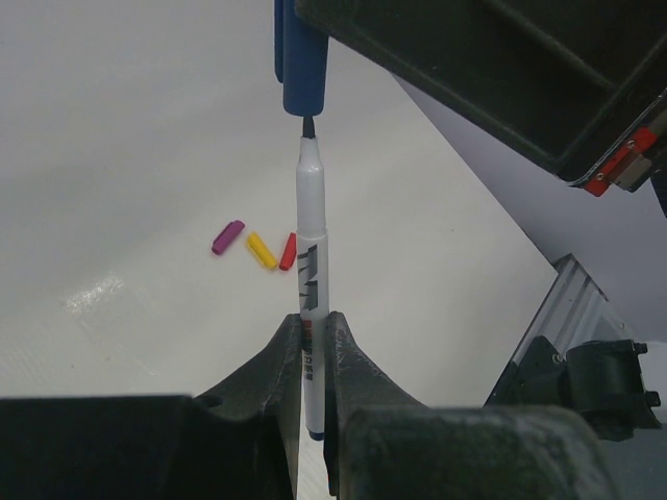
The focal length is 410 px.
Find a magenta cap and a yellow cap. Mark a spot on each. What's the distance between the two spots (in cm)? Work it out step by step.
Magenta cap: at (225, 239), depth ≈ 39.5 cm
Yellow cap: at (253, 242), depth ≈ 40.9 cm
Difference across the image ≈ 2.5 cm
Depth difference = 40.9 - 39.5 = 1.4 cm
Straight-line distance = sqrt(difference across the image^2 + depth difference^2) = sqrt(2.5^2 + 1.4^2) = 2.9 cm
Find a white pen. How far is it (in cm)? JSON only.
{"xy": [311, 221], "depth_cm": 12.0}
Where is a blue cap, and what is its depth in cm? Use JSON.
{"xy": [302, 46], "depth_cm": 9.7}
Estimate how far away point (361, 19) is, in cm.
8.8
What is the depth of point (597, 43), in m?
0.098
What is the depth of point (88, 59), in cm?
41.5
